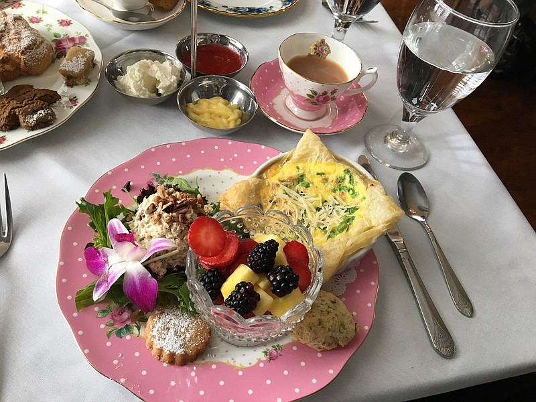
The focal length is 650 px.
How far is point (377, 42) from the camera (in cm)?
86.9
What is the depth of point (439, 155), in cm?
74.1
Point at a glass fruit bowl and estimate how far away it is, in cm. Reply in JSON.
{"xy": [254, 323], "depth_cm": 52.2}
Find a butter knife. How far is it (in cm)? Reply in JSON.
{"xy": [417, 287], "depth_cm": 60.9}
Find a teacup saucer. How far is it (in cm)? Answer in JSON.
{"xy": [287, 119], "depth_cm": 72.8}
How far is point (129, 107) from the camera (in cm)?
72.2
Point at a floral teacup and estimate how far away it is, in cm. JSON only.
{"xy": [312, 90], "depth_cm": 69.6}
